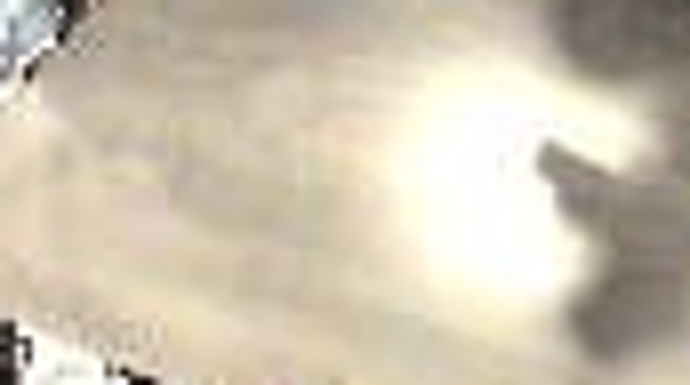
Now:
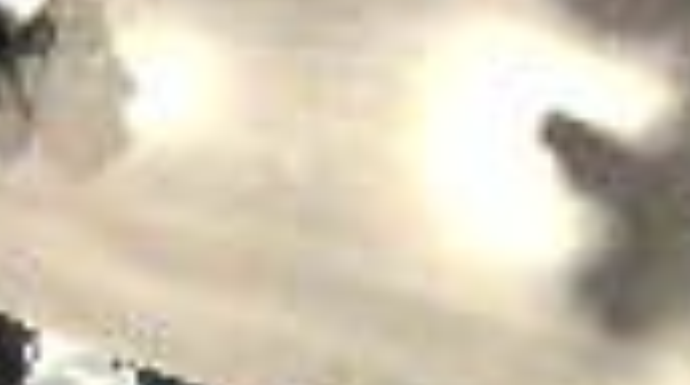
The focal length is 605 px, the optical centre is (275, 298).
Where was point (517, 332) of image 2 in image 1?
[505, 354]
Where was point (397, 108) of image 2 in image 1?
[399, 137]
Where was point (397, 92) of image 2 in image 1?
[399, 122]
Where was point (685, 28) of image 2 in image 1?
[674, 69]
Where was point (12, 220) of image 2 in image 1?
[18, 228]
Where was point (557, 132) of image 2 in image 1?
[551, 162]
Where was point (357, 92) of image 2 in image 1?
[361, 120]
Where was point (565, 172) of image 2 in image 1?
[557, 201]
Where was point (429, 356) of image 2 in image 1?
[419, 374]
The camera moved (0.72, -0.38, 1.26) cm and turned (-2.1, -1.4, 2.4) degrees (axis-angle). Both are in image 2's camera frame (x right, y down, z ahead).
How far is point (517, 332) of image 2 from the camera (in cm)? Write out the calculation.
In image 1: (505, 354)
Lens distortion: too large to triangulate
Depth ~ 24.9 cm
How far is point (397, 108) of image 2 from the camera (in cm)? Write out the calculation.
In image 1: (399, 137)
Lens distortion: small
Corrected for the turn = (399, 137) rotated by (2.1, 1.4, -2.4) degrees = (408, 107)
Shift in x = 408 - 397 = 11 px
Pixels from centre = 408 - 275 = 133 px
Depth = (focal length * move right - pixels from centre * move ahead) / shift = (605 * 0.72 - 133 * 1.26) / 11 = (435.6 - 167.58) / 11 = 268.02 / 11 = 24.4 cm
